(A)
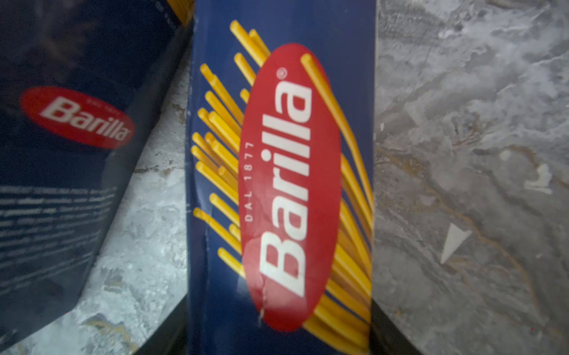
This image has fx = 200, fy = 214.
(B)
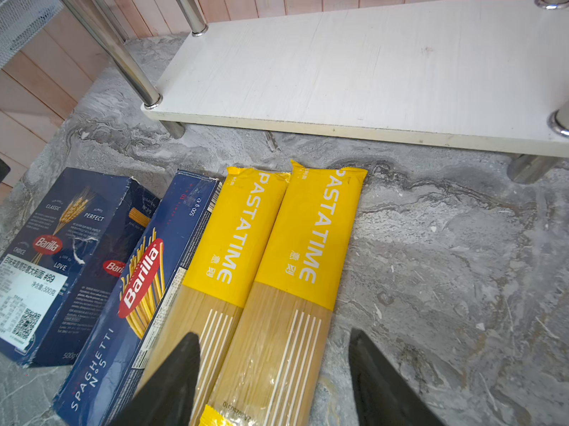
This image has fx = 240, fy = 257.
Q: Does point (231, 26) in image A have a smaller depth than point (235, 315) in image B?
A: yes
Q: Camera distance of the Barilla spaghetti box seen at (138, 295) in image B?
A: 24.8 cm
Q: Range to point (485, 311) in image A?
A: 9.3 cm
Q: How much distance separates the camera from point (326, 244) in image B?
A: 24.6 cm
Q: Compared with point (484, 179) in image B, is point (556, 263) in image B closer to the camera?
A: yes
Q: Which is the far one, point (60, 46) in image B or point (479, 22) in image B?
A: point (60, 46) in image B
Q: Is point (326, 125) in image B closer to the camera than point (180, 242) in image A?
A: no
